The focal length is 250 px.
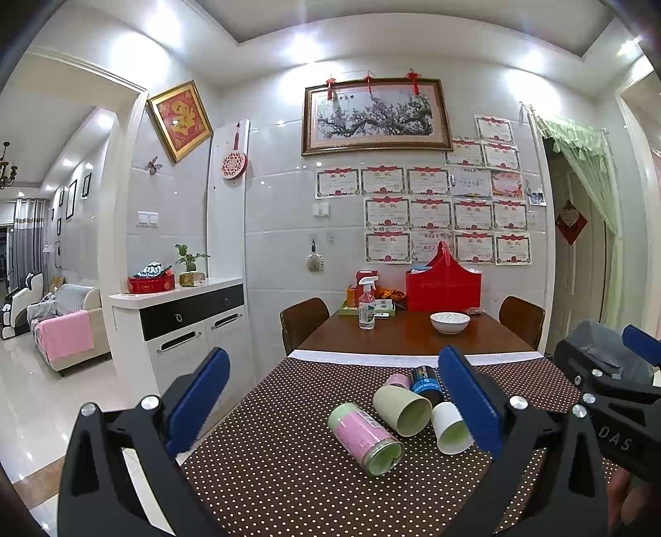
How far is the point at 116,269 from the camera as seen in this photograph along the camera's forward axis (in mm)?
1029

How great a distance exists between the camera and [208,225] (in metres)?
1.80

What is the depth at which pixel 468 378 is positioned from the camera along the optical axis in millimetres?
80

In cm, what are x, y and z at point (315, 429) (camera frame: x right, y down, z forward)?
(-3.4, 29.6, 42.8)

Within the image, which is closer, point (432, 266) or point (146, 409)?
point (146, 409)

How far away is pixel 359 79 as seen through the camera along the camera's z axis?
4.671 feet

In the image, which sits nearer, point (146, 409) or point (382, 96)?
point (146, 409)

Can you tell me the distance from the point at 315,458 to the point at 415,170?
156.5cm

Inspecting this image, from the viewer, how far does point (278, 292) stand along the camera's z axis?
1.74 meters

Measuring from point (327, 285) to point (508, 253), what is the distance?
47.99 inches

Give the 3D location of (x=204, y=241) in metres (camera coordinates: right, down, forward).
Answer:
(-1.002, -0.275, 1.808)

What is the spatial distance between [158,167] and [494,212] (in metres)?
2.19

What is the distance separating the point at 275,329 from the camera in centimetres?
177.7

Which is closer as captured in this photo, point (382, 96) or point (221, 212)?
point (382, 96)

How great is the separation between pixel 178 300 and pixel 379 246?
1203mm

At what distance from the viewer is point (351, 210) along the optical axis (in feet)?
5.15

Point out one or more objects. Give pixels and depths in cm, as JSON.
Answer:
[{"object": "pale green cup", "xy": [403, 409], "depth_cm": 37.9}, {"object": "pink-labelled cup", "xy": [364, 438], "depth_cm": 32.4}, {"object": "white cup", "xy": [452, 428], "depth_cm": 33.7}, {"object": "brown dotted cloth", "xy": [289, 479], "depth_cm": 29.5}]

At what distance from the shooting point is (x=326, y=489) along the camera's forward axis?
0.28 m
